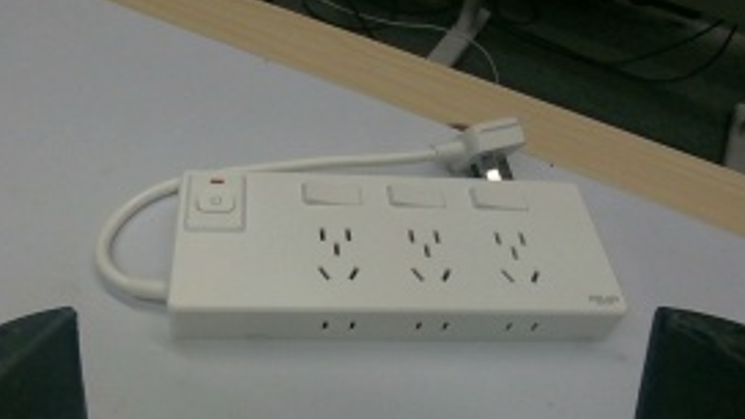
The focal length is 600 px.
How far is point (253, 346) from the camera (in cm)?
27.7
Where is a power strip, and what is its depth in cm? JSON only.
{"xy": [390, 256], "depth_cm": 28.4}
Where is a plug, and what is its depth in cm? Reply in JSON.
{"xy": [480, 143], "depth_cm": 32.5}
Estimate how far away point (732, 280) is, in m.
0.326
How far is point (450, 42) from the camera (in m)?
1.555
